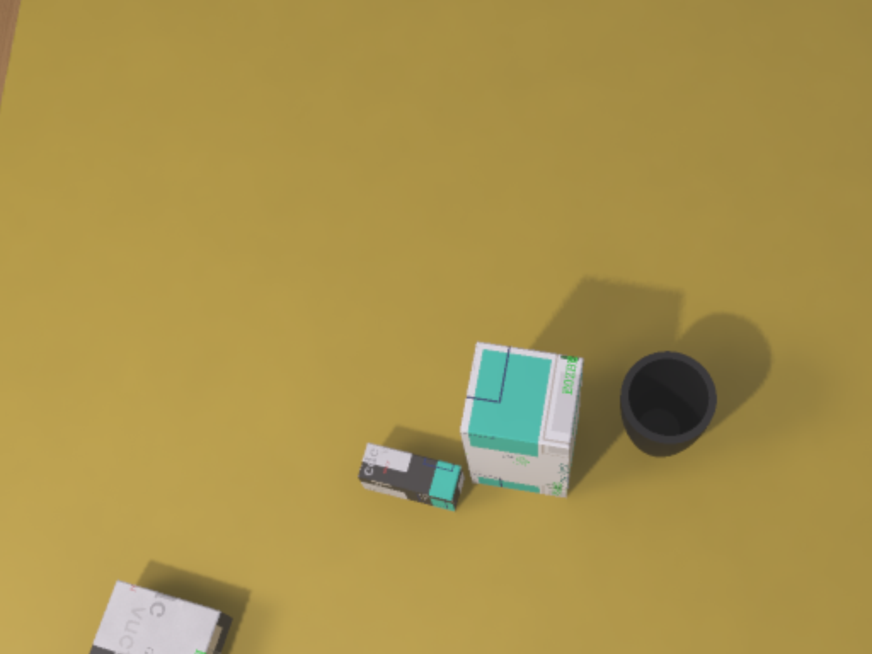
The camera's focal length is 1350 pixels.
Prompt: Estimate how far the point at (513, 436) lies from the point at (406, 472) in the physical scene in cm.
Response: 11

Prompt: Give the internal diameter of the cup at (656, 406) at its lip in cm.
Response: 5

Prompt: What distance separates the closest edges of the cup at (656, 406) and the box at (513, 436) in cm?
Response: 2

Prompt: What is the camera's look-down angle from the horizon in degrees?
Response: 71

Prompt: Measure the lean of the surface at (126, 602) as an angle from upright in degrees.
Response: 90

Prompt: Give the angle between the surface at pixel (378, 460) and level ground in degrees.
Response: 0

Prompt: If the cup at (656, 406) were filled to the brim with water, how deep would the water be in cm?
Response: 7

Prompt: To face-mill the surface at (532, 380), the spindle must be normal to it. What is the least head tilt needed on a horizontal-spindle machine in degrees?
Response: 90

